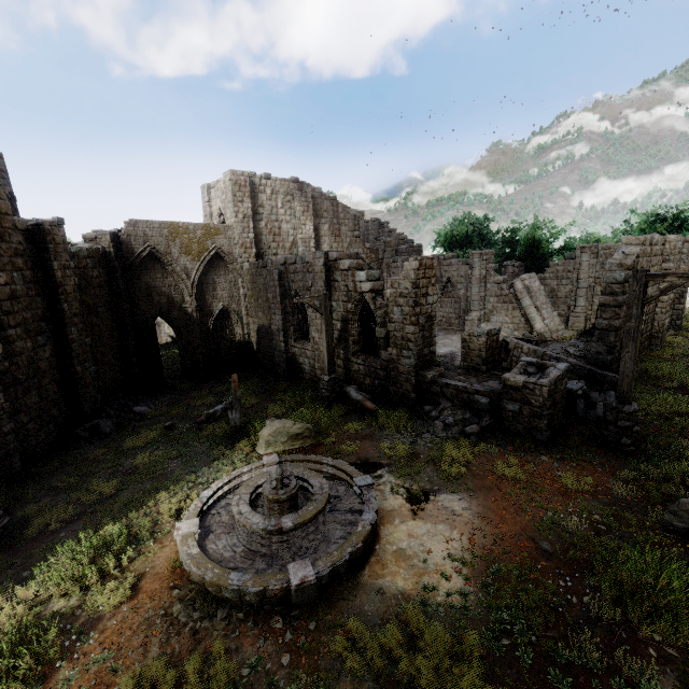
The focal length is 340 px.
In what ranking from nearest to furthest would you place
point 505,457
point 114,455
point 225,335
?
point 505,457 < point 114,455 < point 225,335

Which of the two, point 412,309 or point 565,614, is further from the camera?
point 412,309

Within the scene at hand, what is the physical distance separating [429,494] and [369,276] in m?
9.37

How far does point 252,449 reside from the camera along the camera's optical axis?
11.2 metres

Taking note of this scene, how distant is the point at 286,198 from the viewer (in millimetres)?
25656

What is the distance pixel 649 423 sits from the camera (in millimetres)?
10672

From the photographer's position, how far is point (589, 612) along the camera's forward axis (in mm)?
5258

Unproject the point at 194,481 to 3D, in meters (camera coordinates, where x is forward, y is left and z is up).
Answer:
(9.81, 4.28, -3.91)

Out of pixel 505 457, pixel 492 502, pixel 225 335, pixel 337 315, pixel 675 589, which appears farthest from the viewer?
pixel 225 335

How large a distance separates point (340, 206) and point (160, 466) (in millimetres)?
24280

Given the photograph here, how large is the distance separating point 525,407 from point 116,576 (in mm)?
10617

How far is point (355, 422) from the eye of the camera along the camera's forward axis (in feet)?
40.0

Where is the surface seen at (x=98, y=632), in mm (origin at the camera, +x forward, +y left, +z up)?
(5562, 3972, -4650)

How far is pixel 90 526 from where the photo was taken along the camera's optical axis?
8.02m

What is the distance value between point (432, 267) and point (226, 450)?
977 cm

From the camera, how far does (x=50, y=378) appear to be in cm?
1338

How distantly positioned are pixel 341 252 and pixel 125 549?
13.1 meters

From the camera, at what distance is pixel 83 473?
11.1 metres

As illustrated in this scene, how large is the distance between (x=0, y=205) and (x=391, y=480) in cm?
1555

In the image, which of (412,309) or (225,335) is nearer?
(412,309)

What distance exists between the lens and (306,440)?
11.2 m

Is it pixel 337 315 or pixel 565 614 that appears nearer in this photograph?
pixel 565 614

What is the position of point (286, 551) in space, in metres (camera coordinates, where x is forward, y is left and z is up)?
(6.43, 1.07, -3.87)
